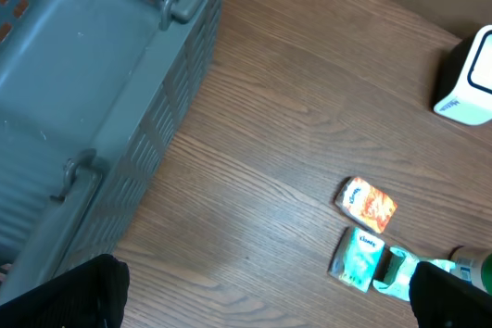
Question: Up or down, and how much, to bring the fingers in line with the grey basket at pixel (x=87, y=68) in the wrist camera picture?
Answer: 0.017 metres up

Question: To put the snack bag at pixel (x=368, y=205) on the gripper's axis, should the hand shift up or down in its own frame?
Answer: Down

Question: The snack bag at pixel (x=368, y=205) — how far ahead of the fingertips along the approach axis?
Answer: About 0.286 metres

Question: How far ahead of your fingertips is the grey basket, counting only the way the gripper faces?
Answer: About 0.340 metres

